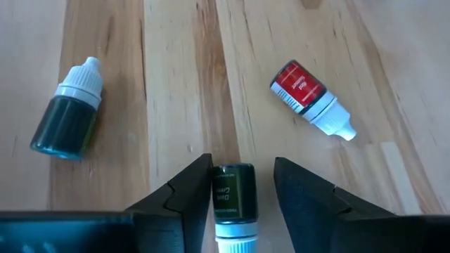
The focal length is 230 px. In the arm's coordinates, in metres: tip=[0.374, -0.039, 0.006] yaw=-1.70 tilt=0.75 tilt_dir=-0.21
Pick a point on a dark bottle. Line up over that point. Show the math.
Dark bottle: at (61, 136)
Spot straight below the gripper: (247, 169)
Gap right in the picture: about -0.080 m
Gap up in the picture: about 0.008 m
Picture right, in the arm's axes = (cos(yaw), sin(yaw)) = (cos(-1.70), sin(-1.70)) = (-0.129, -0.992)
Picture up, in the arm's axes = (-sin(yaw), cos(yaw)) = (0.992, -0.129)
Move = gap right * picture right + gap up * picture up = -0.080 * (-0.129, -0.992) + 0.008 * (0.992, -0.129) = (0.018, 0.078) m
Target = tip + move = (0.374, -0.039) + (0.018, 0.078) = (0.392, 0.039) m
Length of the move = sqrt(0.018^2 + 0.078^2) = 0.080 m
Lined up to begin with (within 0.02 m)? 0.080 >= 0.02, so no
